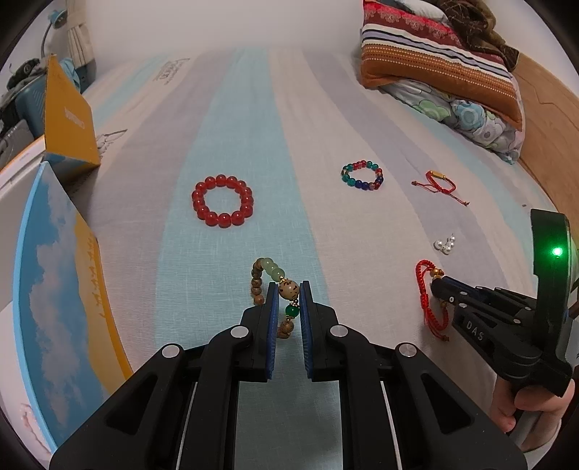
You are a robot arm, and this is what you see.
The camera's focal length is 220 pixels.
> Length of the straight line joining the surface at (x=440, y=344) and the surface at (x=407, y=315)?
5.2 centimeters
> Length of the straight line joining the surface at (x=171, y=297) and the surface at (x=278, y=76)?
68.1 centimeters
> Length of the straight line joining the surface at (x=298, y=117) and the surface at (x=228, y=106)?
15.0 centimeters
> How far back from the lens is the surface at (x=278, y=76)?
55.7 centimeters
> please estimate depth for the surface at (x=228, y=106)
39.6 centimeters
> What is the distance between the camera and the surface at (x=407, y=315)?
17.7 centimeters
